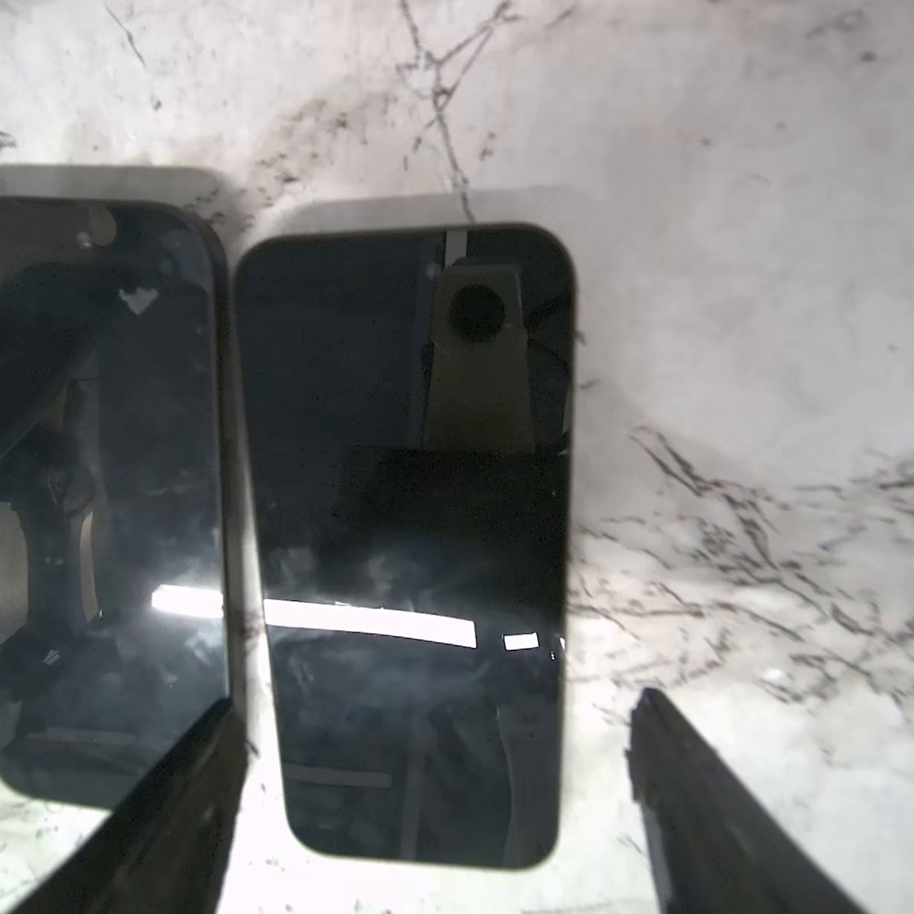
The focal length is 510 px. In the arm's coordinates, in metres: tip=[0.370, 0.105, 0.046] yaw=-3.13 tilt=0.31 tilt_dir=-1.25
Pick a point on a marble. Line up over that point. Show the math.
Marble: at (854, 201)
Where the gripper would land: (426, 647)
Gap right in the picture ≈ 0.084 m
Gap up in the picture ≈ 0.092 m
Picture right, in the arm's axes = (cos(yaw), sin(yaw)) = (cos(-3.13), sin(-3.13)) = (-1.000, -0.012)
Picture up, in the arm's axes = (-sin(yaw), cos(yaw)) = (0.012, -1.000)
Move = gap right * picture right + gap up * picture up = 0.084 * (-1.000, -0.012) + 0.092 * (0.012, -1.000) = (-0.083, -0.093) m
Goal = tip + move = (0.370, 0.105) + (-0.083, -0.093) = (0.287, 0.012) m
Length of the move = sqrt((-0.083)^2 + (-0.093)^2) = 0.125 m
Lined up before the move (within 0.02 m)? 0.125 >= 0.02, so no
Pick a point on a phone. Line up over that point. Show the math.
Phone: at (403, 334)
Where the gripper would land: (426, 647)
Gap right in the picture ≈ -0.005 m
Gap up in the picture ≈ 0.068 m
Picture right, in the arm's axes = (cos(yaw), sin(yaw)) = (cos(-3.13), sin(-3.13)) = (-1.000, -0.012)
Picture up, in the arm's axes = (-sin(yaw), cos(yaw)) = (0.012, -1.000)
Move = gap right * picture right + gap up * picture up = -0.005 * (-1.000, -0.012) + 0.068 * (0.012, -1.000) = (0.006, -0.068) m
Goal = tip + move = (0.370, 0.105) + (0.006, -0.068) = (0.376, 0.037) m
Length of the move = sqrt(0.006^2 + (-0.068)^2) = 0.068 m
Lined up before the move (within 0.02 m)? 0.068 >= 0.02, so no
